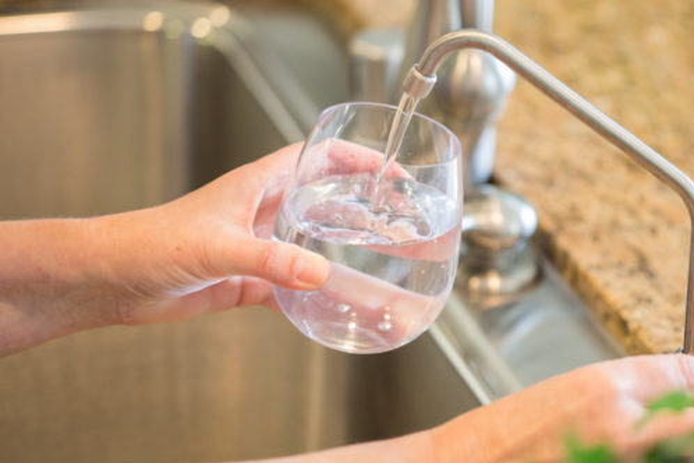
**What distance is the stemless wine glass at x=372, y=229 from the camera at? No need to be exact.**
Approx. 67 centimeters

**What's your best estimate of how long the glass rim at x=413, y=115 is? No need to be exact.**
Approx. 6 centimeters

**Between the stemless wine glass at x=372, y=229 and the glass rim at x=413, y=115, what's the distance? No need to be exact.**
Approx. 6 centimeters

